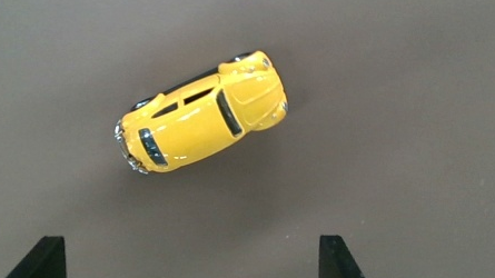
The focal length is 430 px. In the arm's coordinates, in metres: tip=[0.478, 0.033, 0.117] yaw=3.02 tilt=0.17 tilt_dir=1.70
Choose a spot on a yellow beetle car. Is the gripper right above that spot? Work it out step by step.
Yellow beetle car: at (176, 128)
Spot straight below the gripper: (195, 146)
Offset right in the image: about -0.010 m
Offset up in the image: about 0.011 m
Image right, in the arm's axes = (cos(yaw), sin(yaw)) = (cos(3.02), sin(3.02)) = (-0.993, 0.121)
Image up, in the arm's axes = (-sin(yaw), cos(yaw)) = (-0.121, -0.993)
Move = offset right * image right + offset up * image up = -0.010 * (-0.993, 0.121) + 0.011 * (-0.121, -0.993) = (0.009, -0.012) m
New position = tip + move = (0.478, 0.033) + (0.009, -0.012) = (0.487, 0.021) m
Length of the move = sqrt(0.009^2 + (-0.012)^2) = 0.015 m
Lined up (within 0.02 m)? 0.015 < 0.02, so yes
